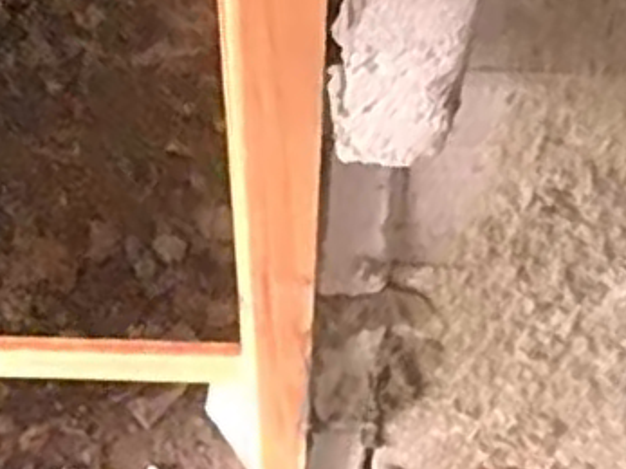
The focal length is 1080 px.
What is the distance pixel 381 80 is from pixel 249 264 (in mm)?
250

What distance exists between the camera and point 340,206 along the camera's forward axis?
0.660 m

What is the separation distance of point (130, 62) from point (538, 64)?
1394mm

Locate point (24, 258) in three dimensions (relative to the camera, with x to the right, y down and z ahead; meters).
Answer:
(-0.449, 0.038, 1.632)

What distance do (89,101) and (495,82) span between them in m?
1.338

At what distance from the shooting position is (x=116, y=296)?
165.1 cm

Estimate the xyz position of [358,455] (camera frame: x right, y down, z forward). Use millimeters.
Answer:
(38, 203, 996)

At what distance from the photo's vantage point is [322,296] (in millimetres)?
741

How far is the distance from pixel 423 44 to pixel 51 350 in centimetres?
72.1

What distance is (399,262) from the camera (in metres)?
0.719

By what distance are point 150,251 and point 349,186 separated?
1.076 metres

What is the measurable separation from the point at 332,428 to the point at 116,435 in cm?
60.2

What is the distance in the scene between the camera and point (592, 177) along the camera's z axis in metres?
0.643

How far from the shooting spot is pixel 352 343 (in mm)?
803

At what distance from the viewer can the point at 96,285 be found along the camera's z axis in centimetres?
164.6

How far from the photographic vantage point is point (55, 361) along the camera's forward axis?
1.067 metres

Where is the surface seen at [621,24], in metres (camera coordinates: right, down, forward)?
(0.147, -0.102, 0.541)

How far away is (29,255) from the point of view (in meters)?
1.638
